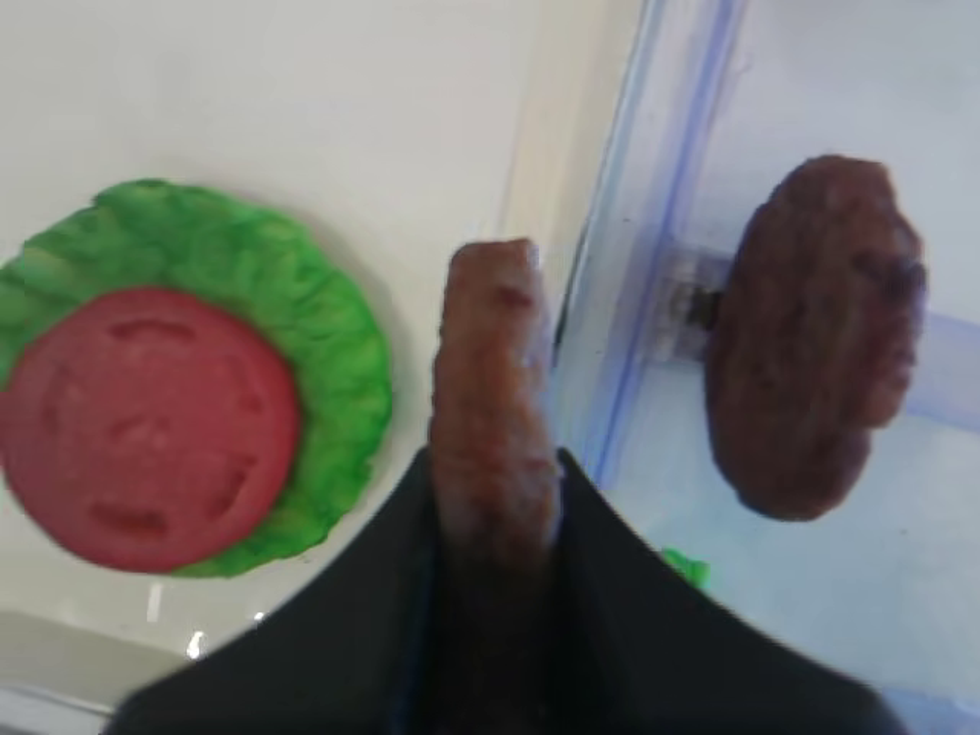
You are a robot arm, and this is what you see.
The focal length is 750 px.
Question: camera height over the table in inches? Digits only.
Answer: 9.2

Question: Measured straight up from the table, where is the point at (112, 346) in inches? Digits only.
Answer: 1.2

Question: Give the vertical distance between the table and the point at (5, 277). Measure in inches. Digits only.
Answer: 0.9

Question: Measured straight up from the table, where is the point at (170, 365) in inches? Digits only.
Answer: 1.1

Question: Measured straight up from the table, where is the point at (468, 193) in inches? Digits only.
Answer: 0.0

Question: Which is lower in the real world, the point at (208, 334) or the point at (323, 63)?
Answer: point at (323, 63)

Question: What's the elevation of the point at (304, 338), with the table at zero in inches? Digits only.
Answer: 0.8

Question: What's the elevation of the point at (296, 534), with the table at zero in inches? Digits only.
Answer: 0.9

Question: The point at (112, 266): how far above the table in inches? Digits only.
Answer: 0.8

